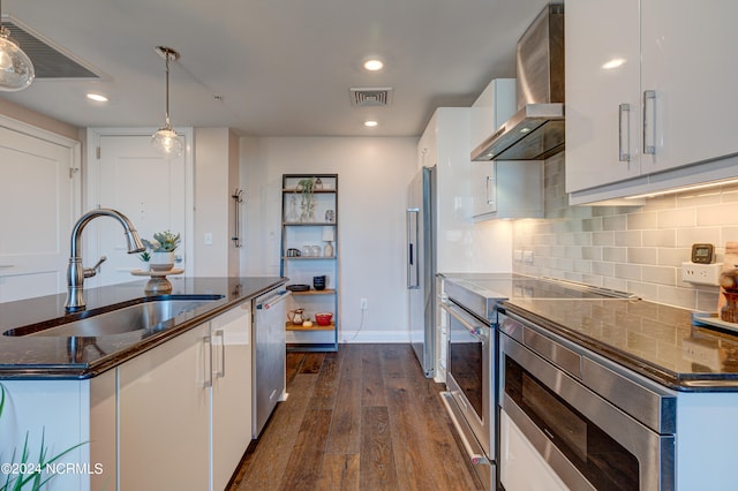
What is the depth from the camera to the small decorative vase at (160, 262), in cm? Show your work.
Edges: (149, 261), (174, 261)
Real size across the line of sight ≈ 14.0 cm
Size in the image = 174 - 149 = 25 px
Focal length ≈ 350 px
Distance from the camera = focal length × real size / size in the image = 350 × 14.0 / 25 = 196.0 cm
